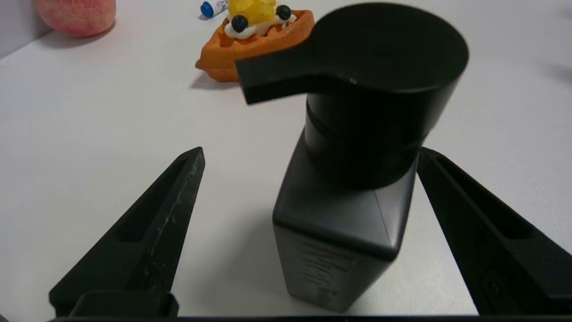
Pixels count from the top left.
The photo places the bottle located at (344, 215) at a depth of 7.9cm.
Weighing point (519, 116) against point (518, 266) for camera distance, the nearer is point (518, 266).
Between point (196, 276) and point (145, 46), the nearer to the camera turns out to be point (196, 276).
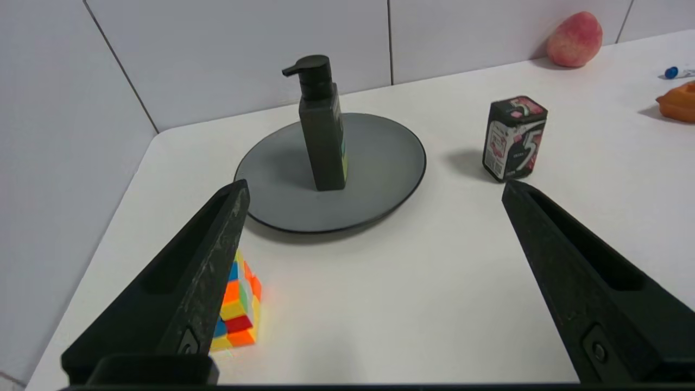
The photo places point (316, 340) at a depth of 28.0cm.
Weighing point (224, 165) against the plate located at (380, 180) for camera distance, the nearer is the plate located at (380, 180).
Between point (253, 37) and point (473, 304), the nearer to the camera turns out to be point (473, 304).
